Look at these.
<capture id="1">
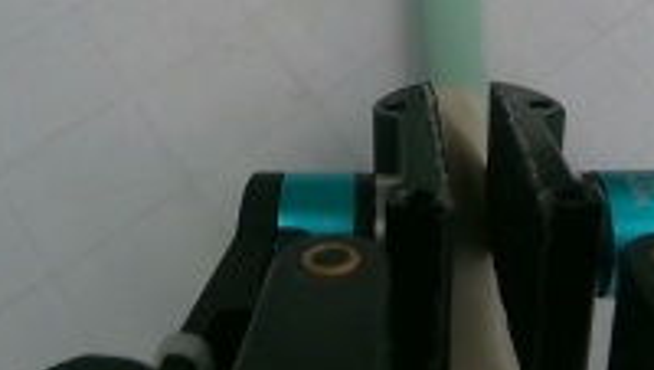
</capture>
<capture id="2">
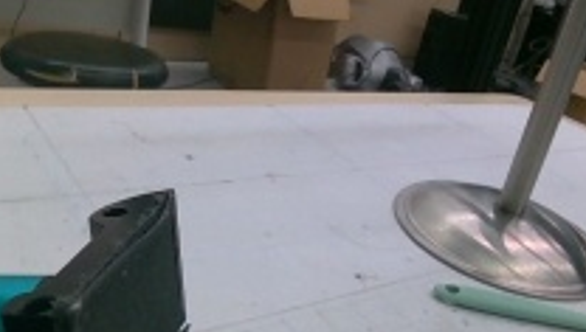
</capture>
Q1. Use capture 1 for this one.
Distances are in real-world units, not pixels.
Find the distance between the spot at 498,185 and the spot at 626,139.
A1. I'd say 3.8 cm.

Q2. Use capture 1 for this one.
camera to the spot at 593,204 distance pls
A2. Depth: 7.1 cm.

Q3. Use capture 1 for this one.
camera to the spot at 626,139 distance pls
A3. I'd say 11.3 cm.

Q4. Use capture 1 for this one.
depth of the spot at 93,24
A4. I'd say 12.4 cm.

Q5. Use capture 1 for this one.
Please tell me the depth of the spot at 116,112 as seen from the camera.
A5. Maybe 11.9 cm.

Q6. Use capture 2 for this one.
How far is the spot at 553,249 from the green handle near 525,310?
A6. That's roughly 8.6 cm.

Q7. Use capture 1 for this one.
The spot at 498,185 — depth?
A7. I'd estimate 8.9 cm.

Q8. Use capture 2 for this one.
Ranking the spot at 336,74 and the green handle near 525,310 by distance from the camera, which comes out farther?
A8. the spot at 336,74

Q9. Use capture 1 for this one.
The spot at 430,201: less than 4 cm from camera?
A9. no

